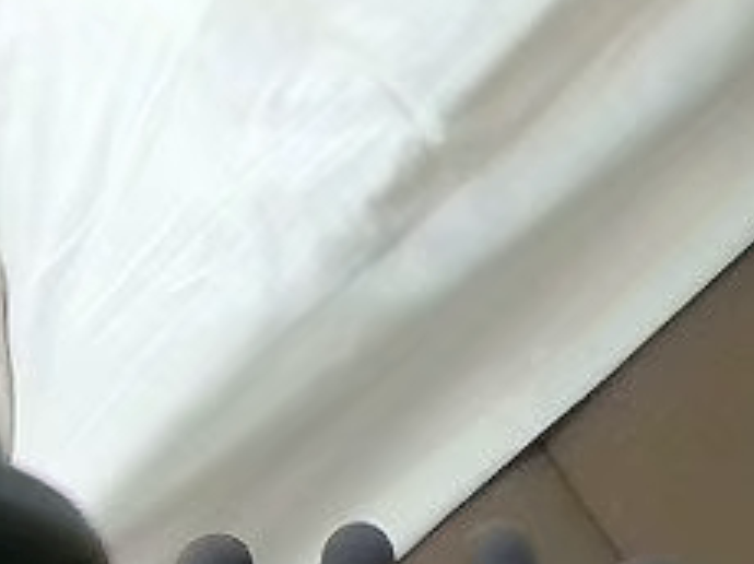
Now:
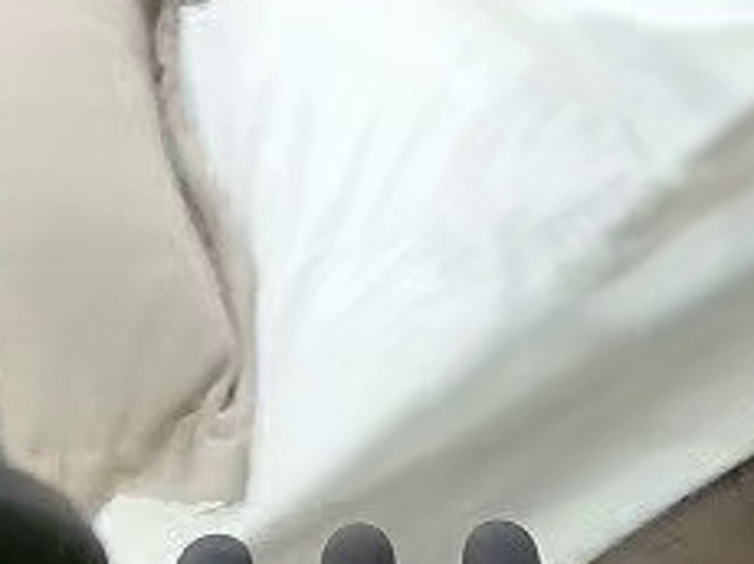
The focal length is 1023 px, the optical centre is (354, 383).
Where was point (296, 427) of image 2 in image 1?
[63, 449]
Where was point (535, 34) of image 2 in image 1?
out of view
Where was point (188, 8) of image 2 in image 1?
out of view
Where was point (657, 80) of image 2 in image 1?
[405, 26]
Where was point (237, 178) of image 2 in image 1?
out of view
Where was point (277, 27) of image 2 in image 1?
out of view
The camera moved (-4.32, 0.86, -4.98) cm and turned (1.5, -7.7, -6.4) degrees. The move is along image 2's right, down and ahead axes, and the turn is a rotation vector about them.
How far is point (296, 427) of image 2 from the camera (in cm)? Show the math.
In image 1: (63, 449)
Lens distortion: small
Corrected for the turn = (63, 449) rotated by (-1.5, 7.7, 6.4) degrees = (200, 449)
Disparity in x = 200 − 296 = -96 px
Pixels from centre = 200 − 354 = -154 px
Depth = (focal length × move right − pixels from centre × move ahead) ÷ disparity = (1023 × (-4.32) − (-154) × (-4.98)) ÷ (-96) = (-4419.36 − 766.92) ÷ (-96) = -5186.28 ÷ (-96) = 54.0 cm
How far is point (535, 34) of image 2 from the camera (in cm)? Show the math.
In image 1: out of view, so can't triangulate
Estimated depth ≈ 53.3 cm
